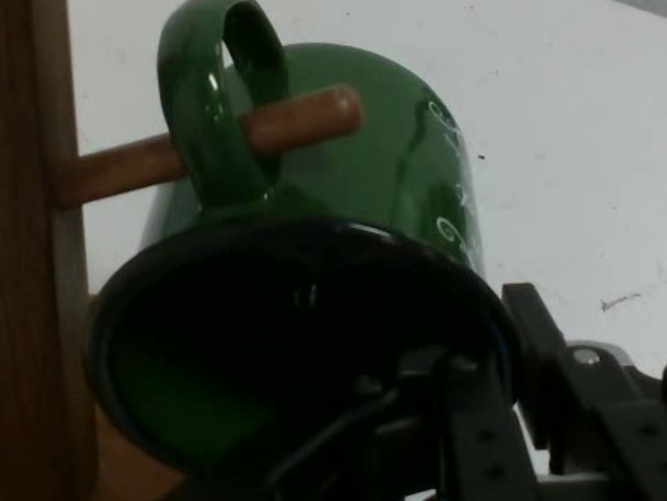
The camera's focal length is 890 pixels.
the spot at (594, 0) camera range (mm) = 547
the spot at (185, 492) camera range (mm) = 119
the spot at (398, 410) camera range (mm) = 148
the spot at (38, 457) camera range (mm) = 223
